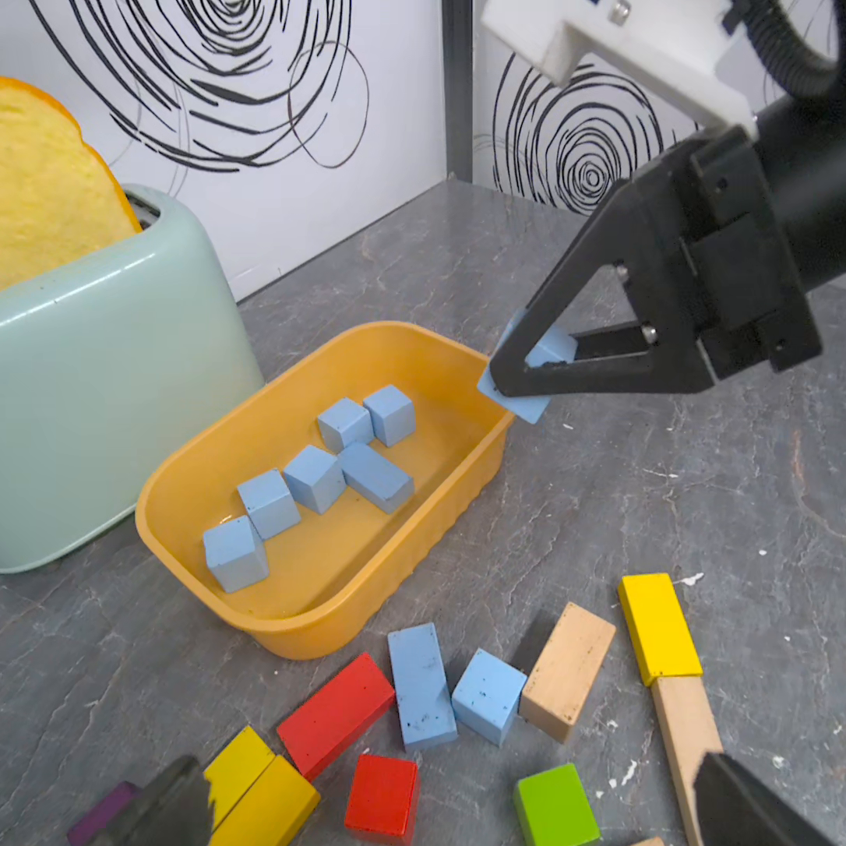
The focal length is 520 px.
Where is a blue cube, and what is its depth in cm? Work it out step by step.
Position in the image: (487, 696)
Endpoints: (459, 680), (515, 712)
Size in pixels = √((515 − 459)² + (712 − 680)²) = 64 px
Actual size ≈ 3.2 cm
Distance = focal length × actual size ÷ size in pixels = 520 × 3.2 ÷ 64 = 26.0 cm
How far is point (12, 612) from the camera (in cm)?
34.6
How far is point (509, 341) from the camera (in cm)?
20.2
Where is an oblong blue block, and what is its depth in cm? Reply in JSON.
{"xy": [422, 687], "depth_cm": 29.0}
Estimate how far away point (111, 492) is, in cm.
35.6
